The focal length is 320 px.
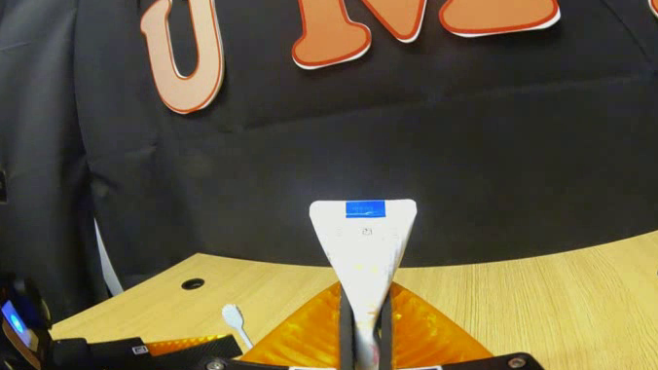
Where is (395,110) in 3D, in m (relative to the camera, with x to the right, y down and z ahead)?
(0.091, -0.115, 0.405)

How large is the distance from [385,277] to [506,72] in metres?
0.336

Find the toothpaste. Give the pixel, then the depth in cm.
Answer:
[363, 242], 13.4 cm

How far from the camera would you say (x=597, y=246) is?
0.370m

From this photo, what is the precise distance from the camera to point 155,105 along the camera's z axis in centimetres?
61.9

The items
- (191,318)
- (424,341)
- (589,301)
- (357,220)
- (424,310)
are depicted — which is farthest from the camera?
(191,318)

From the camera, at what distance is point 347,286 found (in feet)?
0.413

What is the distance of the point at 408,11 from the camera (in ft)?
1.063

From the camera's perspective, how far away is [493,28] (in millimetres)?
288

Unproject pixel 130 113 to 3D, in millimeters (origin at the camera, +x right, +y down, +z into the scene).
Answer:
(-507, -183, 648)

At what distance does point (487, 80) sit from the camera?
1.082 ft

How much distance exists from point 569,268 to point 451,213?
9.09 inches

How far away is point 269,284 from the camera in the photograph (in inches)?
23.10

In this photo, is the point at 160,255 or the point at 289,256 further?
the point at 160,255

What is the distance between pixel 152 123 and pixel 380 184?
1.824 feet

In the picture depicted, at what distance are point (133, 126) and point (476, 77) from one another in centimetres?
75.4

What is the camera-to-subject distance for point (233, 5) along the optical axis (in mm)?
433

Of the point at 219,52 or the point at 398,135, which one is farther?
the point at 219,52
